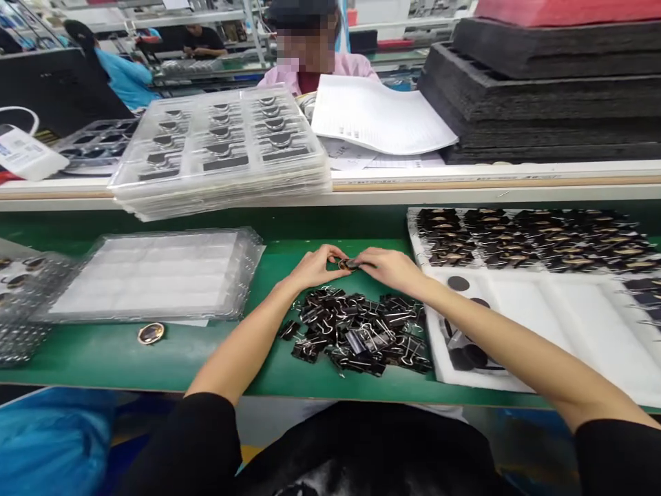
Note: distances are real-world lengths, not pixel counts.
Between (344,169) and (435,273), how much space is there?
306 mm

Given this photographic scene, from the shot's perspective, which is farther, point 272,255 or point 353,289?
point 272,255

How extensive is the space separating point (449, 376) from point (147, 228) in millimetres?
712

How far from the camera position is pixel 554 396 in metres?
0.25

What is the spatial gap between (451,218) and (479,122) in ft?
0.90

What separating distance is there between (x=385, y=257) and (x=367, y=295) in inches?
5.14

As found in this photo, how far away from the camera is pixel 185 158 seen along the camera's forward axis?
0.24 m

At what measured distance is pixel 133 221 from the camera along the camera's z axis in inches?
19.57

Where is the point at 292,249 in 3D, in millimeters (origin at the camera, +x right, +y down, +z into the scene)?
(-97, 5, 542)

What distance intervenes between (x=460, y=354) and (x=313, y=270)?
0.30m

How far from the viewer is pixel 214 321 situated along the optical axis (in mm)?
410

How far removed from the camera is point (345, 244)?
53.0 cm

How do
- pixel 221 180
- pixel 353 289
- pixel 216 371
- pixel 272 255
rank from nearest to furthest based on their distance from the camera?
pixel 221 180
pixel 216 371
pixel 353 289
pixel 272 255

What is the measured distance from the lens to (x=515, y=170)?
0.29 meters

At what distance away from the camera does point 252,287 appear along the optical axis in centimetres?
46.2

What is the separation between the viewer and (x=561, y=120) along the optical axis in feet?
0.84

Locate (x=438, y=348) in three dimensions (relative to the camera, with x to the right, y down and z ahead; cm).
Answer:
(16.8, 20.7, 34.2)

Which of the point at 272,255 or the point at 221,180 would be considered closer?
the point at 221,180

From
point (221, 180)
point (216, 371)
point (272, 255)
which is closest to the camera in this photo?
point (221, 180)

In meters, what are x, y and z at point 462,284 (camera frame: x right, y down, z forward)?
(0.255, 0.093, 0.427)

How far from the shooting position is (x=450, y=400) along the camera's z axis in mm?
344

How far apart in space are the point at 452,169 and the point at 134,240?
0.66m
